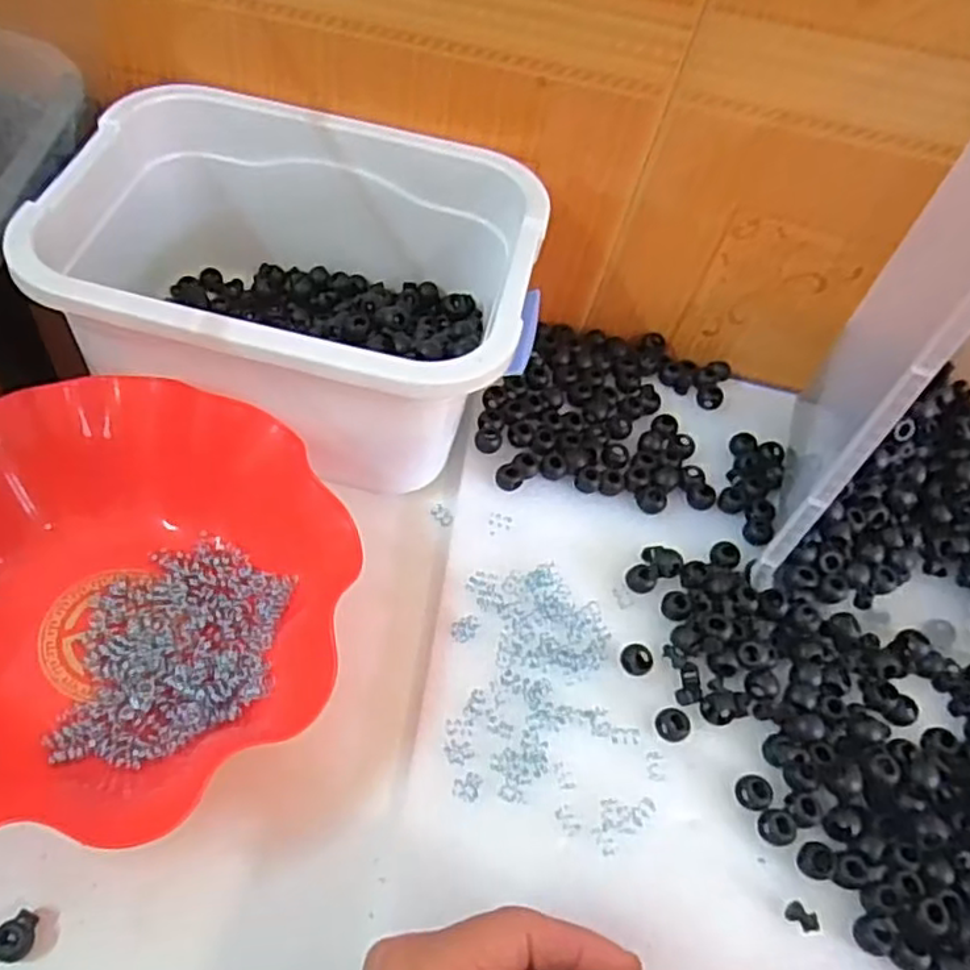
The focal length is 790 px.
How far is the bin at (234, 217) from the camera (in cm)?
44.7
